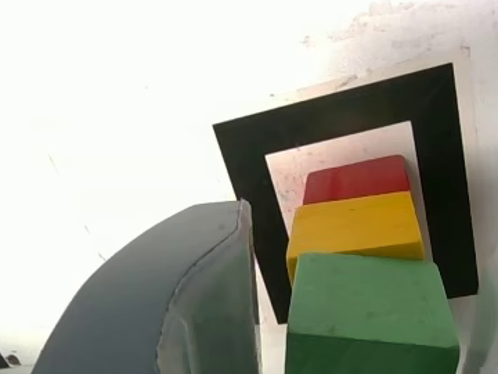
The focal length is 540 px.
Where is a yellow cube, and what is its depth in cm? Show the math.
Location: (367, 225)
Endpoints: (289, 244), (417, 223)
Size in pixels = sqrt((417 - 289)^2 + (244 - 223)^2) = 130 px
True size: about 4.0 cm
Distance = focal length * true size / size in pixels = 540 * 4.0 / 130 = 16.6 cm
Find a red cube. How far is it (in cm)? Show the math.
Location: (376, 176)
Endpoints: (306, 186), (405, 172)
Size in pixels = sqrt((405 - 306)^2 + (186 - 172)^2) = 100 px
True size: about 3.9 cm
Distance = focal length * true size / size in pixels = 540 * 3.9 / 100 = 21.1 cm
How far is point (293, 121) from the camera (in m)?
0.222
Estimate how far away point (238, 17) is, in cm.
20.5
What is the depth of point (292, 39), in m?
0.206
